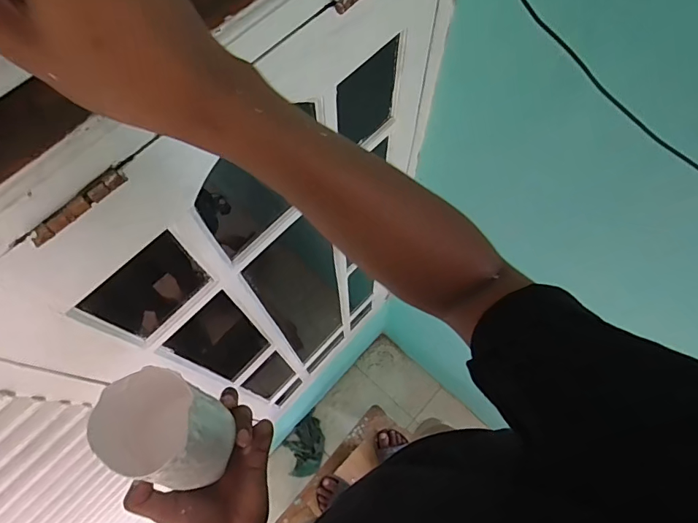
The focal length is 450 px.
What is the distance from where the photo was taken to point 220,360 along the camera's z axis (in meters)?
1.579

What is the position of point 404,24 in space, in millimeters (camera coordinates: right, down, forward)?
(67, -287, 540)

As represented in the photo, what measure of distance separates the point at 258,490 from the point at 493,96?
0.615 m

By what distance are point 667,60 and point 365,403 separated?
2.028m

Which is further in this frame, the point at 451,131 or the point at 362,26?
the point at 451,131

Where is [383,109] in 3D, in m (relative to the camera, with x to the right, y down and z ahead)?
(0.053, -0.233, 0.682)

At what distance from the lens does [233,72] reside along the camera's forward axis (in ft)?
0.685

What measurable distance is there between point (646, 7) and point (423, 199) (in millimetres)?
381

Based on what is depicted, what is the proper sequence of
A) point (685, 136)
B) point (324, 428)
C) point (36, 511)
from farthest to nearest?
1. point (324, 428)
2. point (36, 511)
3. point (685, 136)

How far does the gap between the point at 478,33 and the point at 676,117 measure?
30.6cm

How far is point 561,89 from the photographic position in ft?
1.797

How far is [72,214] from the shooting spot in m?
0.338

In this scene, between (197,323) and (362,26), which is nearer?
(362,26)

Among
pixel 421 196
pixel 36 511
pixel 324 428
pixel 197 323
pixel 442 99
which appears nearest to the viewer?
pixel 421 196

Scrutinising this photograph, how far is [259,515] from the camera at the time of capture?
421 millimetres

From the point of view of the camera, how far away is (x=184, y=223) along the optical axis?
1.541ft

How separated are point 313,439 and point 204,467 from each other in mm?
1891

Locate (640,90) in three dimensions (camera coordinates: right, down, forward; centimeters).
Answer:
(33.2, -19.4, 50.7)

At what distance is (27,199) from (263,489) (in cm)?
31.9

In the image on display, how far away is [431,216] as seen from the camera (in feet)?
1.017

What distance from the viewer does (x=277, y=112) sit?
22.2cm

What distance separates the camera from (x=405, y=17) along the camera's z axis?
1.753 ft

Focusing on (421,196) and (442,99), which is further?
(442,99)
